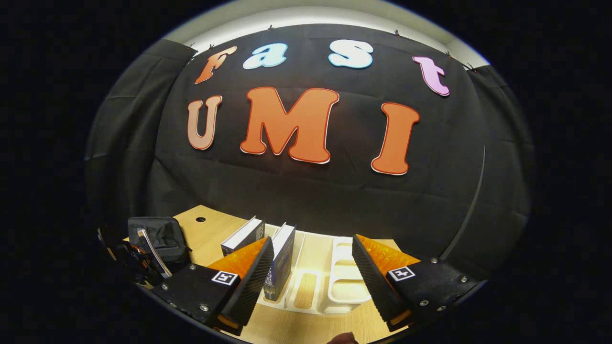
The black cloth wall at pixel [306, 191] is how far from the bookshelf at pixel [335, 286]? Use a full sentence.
Between the bookshelf at pixel [335, 286] and the black cloth wall at pixel [306, 191], the distance is 16.3 inches.
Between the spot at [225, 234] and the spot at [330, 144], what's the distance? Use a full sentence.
Measured point to point, the spot at [225, 234] and the spot at [330, 144] are 23.5 inches apart.
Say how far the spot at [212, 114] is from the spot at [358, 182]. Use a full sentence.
The spot at [212, 114] and the spot at [358, 182] sit about 28.7 inches from each other.
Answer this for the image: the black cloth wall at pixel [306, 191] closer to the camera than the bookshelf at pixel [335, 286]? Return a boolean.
False
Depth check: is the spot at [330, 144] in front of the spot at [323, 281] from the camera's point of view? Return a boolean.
False
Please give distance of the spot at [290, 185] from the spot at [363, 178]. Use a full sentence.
The spot at [290, 185] and the spot at [363, 178] are 10.8 inches apart.
